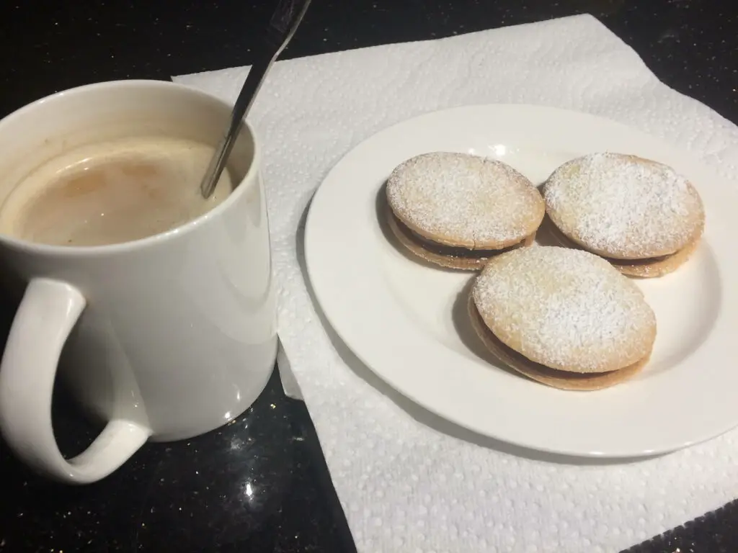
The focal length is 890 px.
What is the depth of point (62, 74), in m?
0.443
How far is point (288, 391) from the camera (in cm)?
30.0
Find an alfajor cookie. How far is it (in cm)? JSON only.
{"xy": [561, 317], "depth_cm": 31.1}
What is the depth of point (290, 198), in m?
0.366
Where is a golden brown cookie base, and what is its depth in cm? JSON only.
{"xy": [544, 370], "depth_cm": 29.9}
